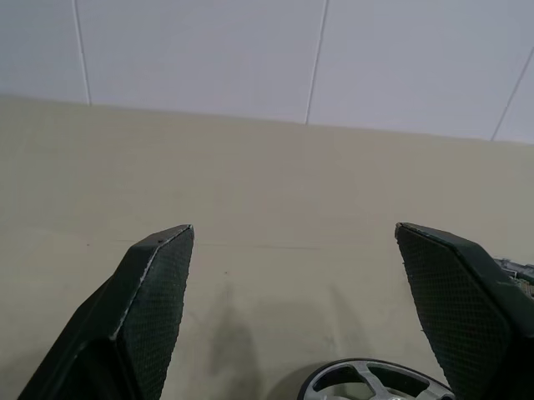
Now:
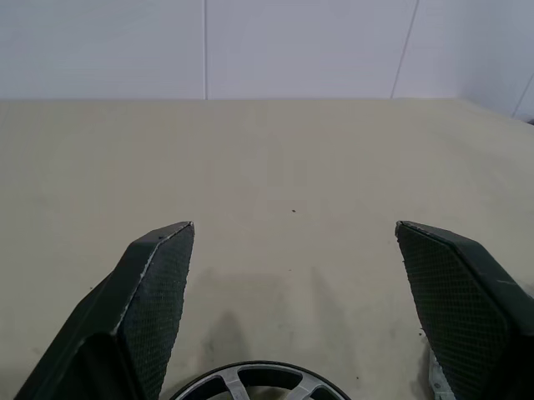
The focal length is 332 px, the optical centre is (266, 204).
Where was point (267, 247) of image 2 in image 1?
[370, 265]
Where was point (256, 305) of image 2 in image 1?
[362, 316]
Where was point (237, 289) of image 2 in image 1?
[343, 298]
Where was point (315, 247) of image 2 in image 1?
hidden
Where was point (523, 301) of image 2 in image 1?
on the gripper
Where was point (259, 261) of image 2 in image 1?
[362, 276]
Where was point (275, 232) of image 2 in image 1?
[377, 253]
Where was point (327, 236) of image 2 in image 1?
hidden
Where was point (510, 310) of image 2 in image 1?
on the gripper
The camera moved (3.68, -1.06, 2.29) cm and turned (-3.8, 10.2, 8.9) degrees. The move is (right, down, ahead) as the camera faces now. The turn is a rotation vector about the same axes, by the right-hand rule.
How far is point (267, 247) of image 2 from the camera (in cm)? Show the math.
In image 1: (370, 265)
Lens distortion: small
Without the rotation = (370, 265) rotated by (3.8, -10.2, -8.9) degrees = (314, 229)
Shift in x = 314 − 267 = 47 px
Pixels from centre = 314 − 266 = 48 px
Depth = (focal length × move right − pixels from centre × move ahead) / shift = (332 × 3.68 − 48 × 2.29) / 47 = (1221.76 − 109.92) / 47 = 1111.84 / 47 = 23.7 cm
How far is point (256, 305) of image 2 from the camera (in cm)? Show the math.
In image 1: (362, 316)
Lens distortion: small
Without the rotation = (362, 316) rotated by (3.8, -10.2, -8.9) degrees = (313, 278)
Shift in x = 313 − 256 = 57 px
Pixels from centre = 313 − 266 = 47 px
Depth = (focal length × move right − pixels from centre × move ahead) / shift = (332 × 3.68 − 47 × 2.29) / 57 = (1221.76 − 107.63) / 57 = 1114.13 / 57 = 19.5 cm
